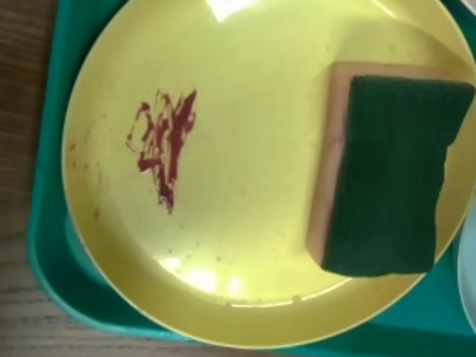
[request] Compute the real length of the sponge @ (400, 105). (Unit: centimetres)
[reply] around 9.6 cm
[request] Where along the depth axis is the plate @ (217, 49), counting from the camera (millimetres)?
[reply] around 233 mm
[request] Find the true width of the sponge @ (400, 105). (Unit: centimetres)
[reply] around 5.3 cm
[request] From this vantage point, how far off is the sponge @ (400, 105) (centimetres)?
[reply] around 22.1 cm
